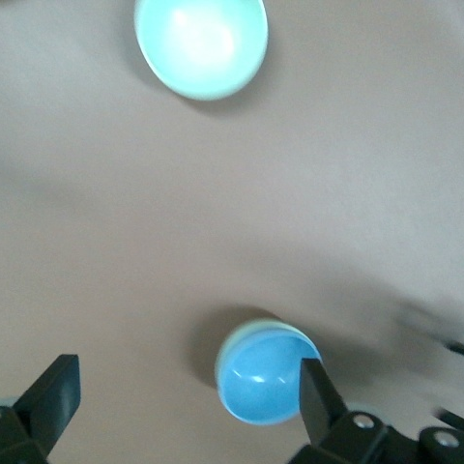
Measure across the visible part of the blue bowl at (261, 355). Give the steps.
Real size: about 13.6 cm
Edges: (243, 421), (282, 322)
Apparent size = sqrt((282 - 243)^2 + (421 - 322)^2) = 106 px
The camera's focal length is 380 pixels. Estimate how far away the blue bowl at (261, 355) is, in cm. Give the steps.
Distance from the camera = focal length * real size / apparent size = 380 * 13.6 / 106 = 48.8 cm
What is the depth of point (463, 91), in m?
0.47
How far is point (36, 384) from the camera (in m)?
0.12
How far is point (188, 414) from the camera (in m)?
0.55
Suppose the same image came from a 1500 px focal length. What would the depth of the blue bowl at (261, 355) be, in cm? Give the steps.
Distance from the camera = focal length * real size / apparent size = 1500 * 13.6 / 106 = 192.5 cm
